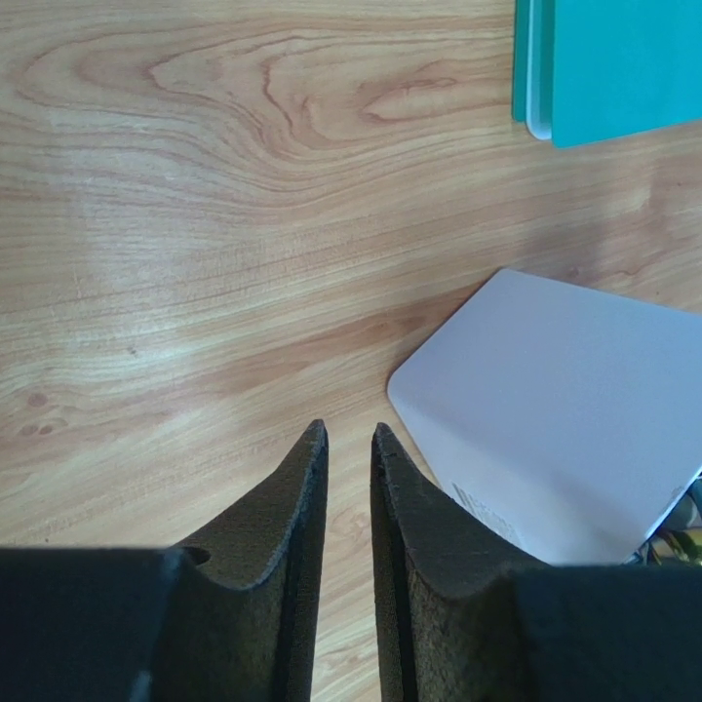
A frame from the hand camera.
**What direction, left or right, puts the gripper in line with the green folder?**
Right.

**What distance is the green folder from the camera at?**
29.2 cm.

